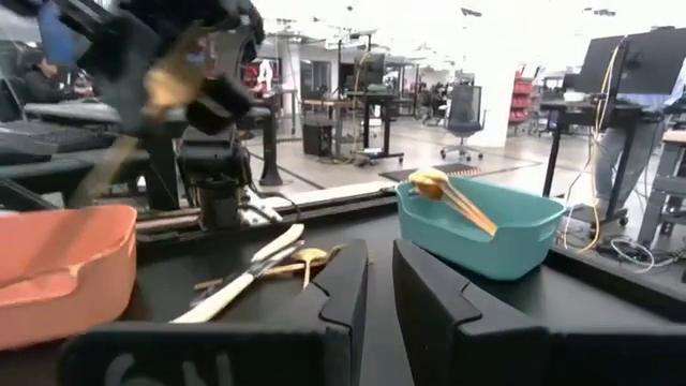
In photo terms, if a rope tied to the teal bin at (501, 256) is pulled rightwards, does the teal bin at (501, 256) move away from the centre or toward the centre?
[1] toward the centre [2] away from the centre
2
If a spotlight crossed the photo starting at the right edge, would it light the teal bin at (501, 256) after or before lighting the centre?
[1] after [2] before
2
